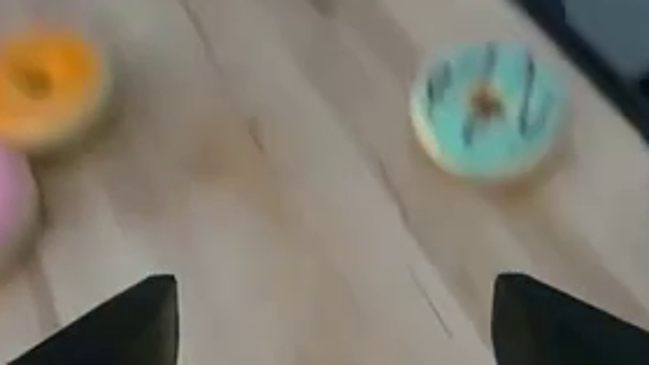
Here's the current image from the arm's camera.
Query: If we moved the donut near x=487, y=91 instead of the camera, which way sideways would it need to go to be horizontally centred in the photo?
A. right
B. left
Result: B
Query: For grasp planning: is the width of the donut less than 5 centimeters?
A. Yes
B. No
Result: B
